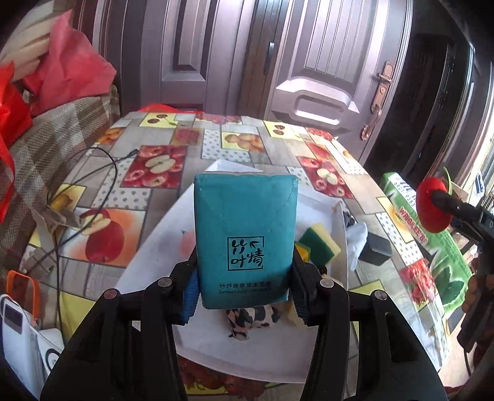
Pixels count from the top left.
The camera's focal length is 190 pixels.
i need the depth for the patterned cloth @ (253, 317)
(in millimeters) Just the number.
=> 170
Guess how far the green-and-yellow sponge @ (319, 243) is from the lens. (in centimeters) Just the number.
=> 25.2
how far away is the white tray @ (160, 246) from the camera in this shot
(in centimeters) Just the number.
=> 24.1
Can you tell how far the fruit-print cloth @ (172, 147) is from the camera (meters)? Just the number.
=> 0.428
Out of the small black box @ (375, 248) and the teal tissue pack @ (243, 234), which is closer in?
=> teal tissue pack
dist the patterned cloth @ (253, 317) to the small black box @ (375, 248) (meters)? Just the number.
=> 0.242
